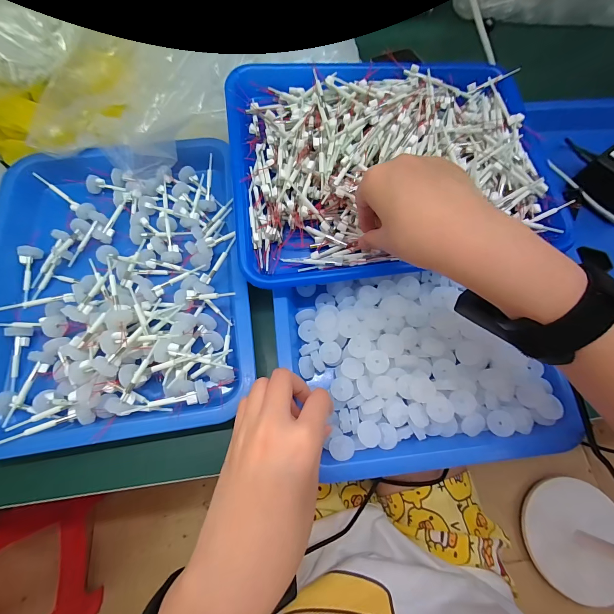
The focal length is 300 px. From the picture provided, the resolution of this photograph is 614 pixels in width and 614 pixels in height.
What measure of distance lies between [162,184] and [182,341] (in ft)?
0.694

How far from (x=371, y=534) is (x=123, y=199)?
0.516 metres

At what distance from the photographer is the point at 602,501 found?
0.941m

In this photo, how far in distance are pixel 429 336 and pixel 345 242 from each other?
0.121 metres

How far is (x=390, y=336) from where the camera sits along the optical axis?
28.1 cm

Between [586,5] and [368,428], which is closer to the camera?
[368,428]

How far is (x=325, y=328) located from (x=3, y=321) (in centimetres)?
32.3

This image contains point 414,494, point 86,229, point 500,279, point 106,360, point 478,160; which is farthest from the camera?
point 414,494

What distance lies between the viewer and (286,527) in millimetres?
167

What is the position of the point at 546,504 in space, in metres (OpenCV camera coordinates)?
(0.864, 0.711, 1.078)

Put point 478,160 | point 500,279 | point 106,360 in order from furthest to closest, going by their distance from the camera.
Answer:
point 478,160 > point 106,360 > point 500,279

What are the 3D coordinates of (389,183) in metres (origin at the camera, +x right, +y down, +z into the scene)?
(0.055, -0.083, 0.201)

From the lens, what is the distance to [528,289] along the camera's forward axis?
0.162 meters

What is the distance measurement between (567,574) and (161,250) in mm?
1364

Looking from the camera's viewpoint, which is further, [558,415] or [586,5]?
[586,5]

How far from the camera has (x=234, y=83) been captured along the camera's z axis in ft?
1.026

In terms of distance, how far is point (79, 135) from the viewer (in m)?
0.351

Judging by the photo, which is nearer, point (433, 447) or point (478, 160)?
point (433, 447)

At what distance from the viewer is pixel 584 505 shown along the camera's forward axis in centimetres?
98.7

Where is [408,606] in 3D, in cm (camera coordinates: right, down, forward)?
(10.5, 31.0, 30.9)

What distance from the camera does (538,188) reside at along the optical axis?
0.297 metres

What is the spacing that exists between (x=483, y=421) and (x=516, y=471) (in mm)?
946

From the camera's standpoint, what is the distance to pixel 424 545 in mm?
373
